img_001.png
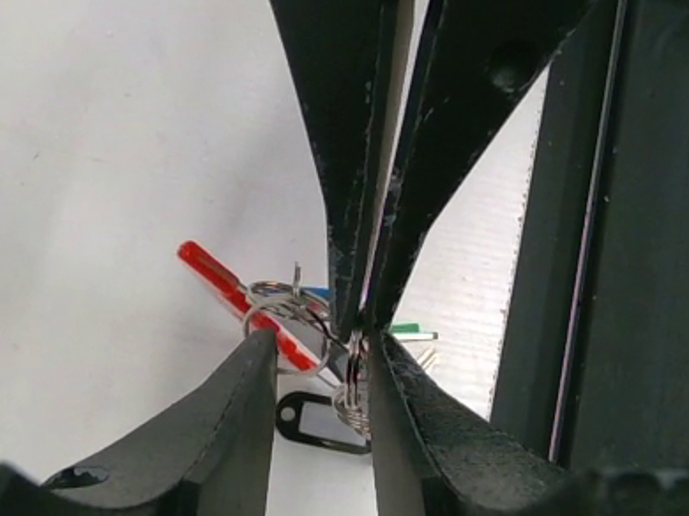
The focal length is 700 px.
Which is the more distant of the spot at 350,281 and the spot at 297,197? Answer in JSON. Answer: {"answer": "spot at 297,197"}
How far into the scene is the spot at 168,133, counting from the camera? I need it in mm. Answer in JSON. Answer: {"answer_mm": 315}
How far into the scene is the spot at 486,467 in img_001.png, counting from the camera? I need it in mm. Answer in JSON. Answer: {"answer_mm": 78}
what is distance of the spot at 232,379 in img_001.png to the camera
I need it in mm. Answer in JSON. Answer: {"answer_mm": 113}
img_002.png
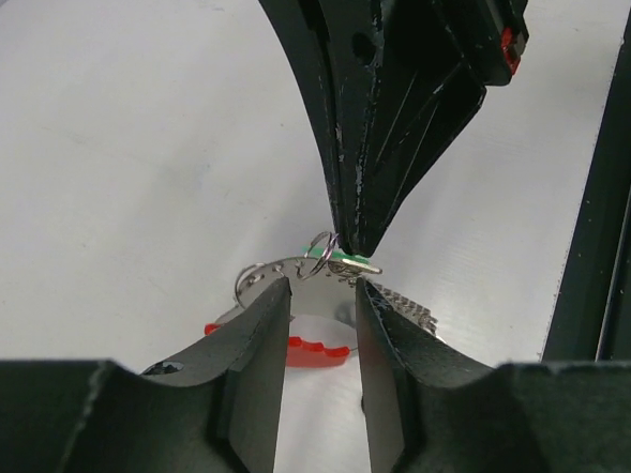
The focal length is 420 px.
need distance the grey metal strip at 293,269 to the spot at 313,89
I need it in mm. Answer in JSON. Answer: {"answer_mm": 72}
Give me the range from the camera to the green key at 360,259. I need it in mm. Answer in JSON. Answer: {"answer_mm": 174}
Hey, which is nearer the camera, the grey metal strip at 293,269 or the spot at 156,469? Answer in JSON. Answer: {"answer": "spot at 156,469"}
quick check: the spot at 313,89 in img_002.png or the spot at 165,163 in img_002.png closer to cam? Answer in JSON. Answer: {"answer": "spot at 313,89 in img_002.png"}
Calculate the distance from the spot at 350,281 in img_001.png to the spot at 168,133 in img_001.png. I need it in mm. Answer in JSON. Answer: {"answer_mm": 203}
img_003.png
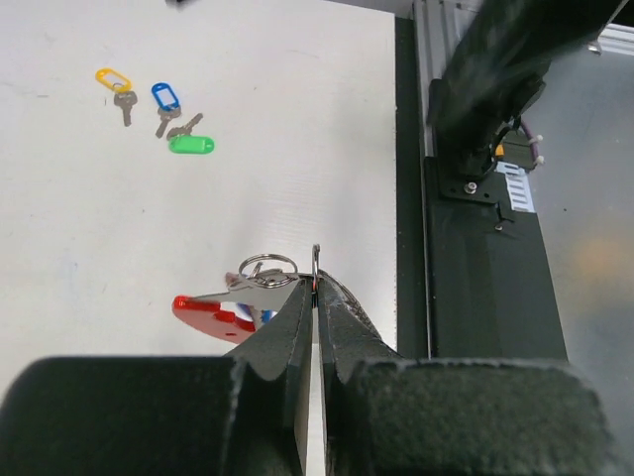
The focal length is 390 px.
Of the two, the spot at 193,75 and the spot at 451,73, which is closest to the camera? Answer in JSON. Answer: {"answer": "spot at 451,73"}
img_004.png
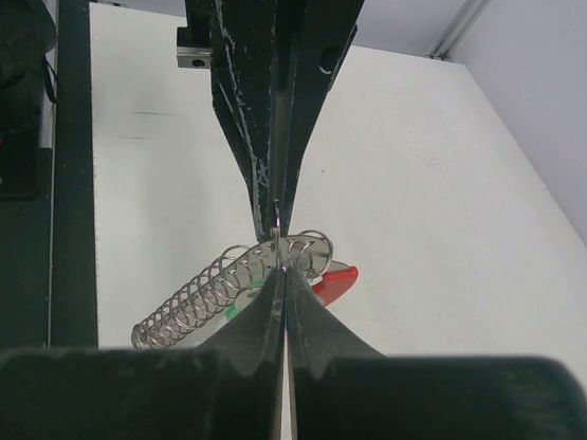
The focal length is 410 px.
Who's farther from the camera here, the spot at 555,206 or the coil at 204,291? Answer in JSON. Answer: {"answer": "spot at 555,206"}
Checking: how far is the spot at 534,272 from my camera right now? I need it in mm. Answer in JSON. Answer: {"answer_mm": 572}
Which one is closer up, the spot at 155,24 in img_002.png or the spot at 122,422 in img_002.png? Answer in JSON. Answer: {"answer": "spot at 122,422 in img_002.png"}
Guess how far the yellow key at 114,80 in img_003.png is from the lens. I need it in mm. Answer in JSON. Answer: {"answer_mm": 461}
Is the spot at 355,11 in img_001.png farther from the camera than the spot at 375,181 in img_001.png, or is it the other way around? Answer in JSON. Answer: {"answer": "spot at 375,181 in img_001.png"}
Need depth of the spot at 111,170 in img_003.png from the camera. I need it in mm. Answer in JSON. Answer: {"answer_mm": 402}
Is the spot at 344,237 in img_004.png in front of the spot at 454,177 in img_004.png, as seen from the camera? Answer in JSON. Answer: {"answer": true}
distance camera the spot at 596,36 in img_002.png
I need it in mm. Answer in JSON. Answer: {"answer_mm": 393}
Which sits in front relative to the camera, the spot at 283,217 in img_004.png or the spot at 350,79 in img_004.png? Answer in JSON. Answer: {"answer": "spot at 283,217 in img_004.png"}
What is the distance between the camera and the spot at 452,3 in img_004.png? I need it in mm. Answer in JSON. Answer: {"answer_mm": 812}
